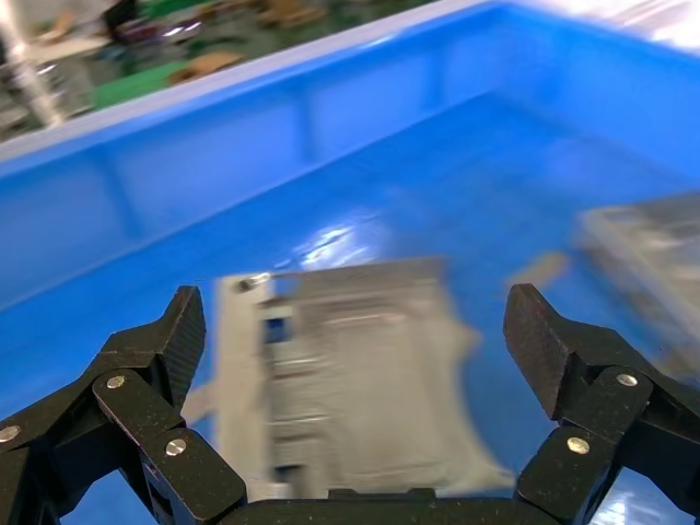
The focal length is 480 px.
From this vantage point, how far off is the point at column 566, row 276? I'd say 28.1 cm.
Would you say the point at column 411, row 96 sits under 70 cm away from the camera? Yes
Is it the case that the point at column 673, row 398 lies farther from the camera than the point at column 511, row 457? No
